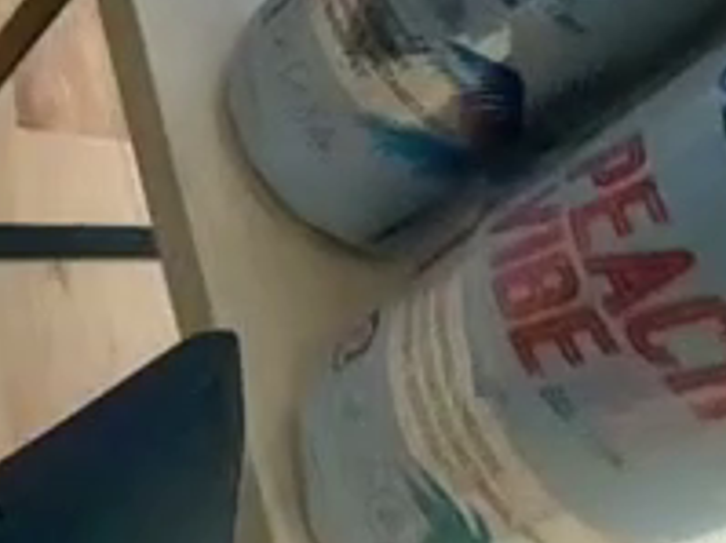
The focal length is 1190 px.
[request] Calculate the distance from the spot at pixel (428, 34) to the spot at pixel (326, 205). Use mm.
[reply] About 40 mm.
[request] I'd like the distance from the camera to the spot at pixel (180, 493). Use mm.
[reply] About 85 mm.
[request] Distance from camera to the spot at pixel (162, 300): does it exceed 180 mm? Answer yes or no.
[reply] Yes.
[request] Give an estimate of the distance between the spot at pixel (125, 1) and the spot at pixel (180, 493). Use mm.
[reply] About 157 mm.
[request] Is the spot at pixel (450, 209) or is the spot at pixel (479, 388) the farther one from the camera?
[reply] The spot at pixel (450, 209).
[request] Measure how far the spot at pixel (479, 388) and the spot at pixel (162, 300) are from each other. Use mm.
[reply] About 231 mm.
